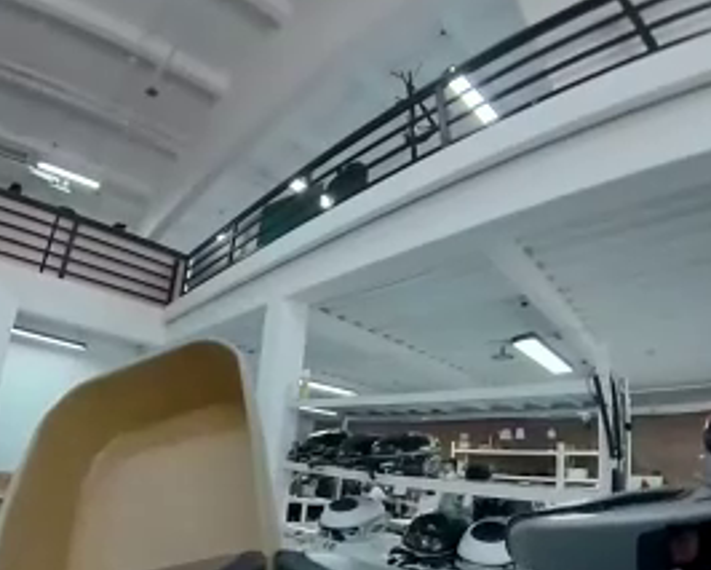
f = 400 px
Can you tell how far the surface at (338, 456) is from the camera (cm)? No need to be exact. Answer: 232 cm.
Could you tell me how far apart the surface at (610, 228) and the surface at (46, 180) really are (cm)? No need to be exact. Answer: Roughly 837 cm.
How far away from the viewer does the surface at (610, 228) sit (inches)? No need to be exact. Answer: I'd estimate 95 in.
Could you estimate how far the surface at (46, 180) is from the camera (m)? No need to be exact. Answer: The camera is 6.26 m from the surface at (46, 180).
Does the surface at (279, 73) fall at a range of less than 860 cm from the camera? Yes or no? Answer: yes
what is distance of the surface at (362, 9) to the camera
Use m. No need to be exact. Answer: 3.96 m, roughly.
